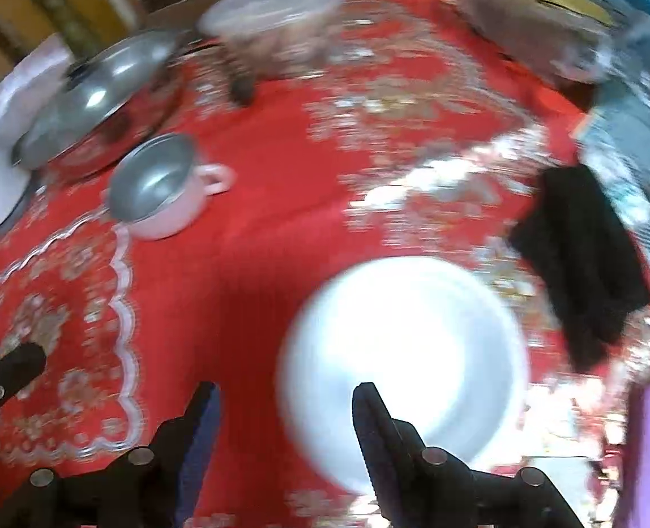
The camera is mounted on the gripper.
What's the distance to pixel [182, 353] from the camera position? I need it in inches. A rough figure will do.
Approx. 10 in

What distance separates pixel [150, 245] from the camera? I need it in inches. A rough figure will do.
Approx. 12 in

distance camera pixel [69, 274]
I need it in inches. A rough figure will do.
Approx. 12 in

